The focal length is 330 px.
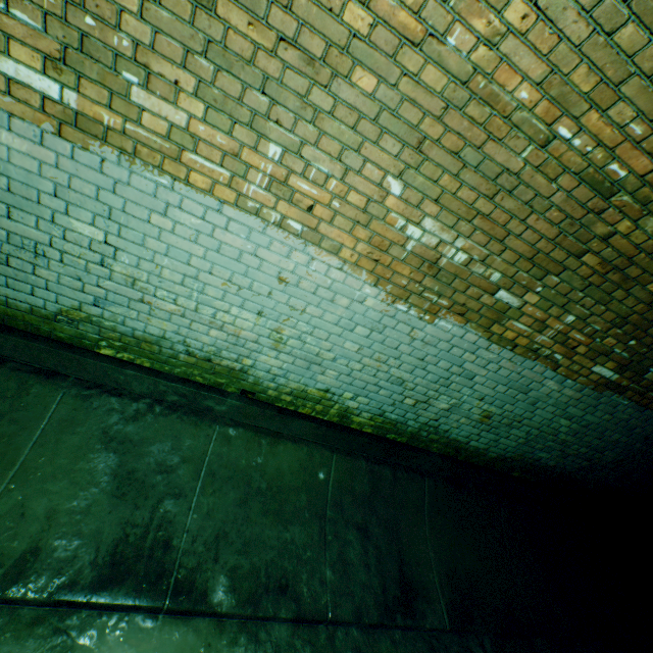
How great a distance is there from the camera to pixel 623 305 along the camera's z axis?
9.18ft

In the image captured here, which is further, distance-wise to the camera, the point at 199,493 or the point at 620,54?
the point at 199,493

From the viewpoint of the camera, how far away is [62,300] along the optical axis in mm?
2465

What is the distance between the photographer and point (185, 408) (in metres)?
3.02

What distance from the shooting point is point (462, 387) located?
132 inches

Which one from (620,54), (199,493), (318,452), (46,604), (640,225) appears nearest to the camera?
(620,54)

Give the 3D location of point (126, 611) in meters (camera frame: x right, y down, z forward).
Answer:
(-1.33, 1.89, 2.17)

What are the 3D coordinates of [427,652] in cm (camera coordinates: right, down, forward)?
(88, 287, 287)

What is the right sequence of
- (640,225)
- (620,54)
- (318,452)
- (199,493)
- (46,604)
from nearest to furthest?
1. (620,54)
2. (46,604)
3. (640,225)
4. (199,493)
5. (318,452)

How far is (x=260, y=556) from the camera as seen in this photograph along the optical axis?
2684 mm

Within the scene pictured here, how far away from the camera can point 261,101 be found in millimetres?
1813

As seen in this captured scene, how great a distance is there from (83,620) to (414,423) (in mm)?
3057

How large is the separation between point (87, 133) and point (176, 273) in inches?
36.9

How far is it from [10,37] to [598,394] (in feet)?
17.7

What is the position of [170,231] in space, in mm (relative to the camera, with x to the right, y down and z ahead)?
(-1063, -652, 2230)

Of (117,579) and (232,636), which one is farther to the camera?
(232,636)

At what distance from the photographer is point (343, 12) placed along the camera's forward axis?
5.05 feet

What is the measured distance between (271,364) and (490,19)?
103 inches

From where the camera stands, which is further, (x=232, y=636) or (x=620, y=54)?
(x=232, y=636)

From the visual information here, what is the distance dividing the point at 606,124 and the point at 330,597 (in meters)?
3.78

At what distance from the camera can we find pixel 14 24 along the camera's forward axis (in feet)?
5.22

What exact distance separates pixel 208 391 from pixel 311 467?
1.29 metres

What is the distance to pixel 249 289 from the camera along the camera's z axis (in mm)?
2527
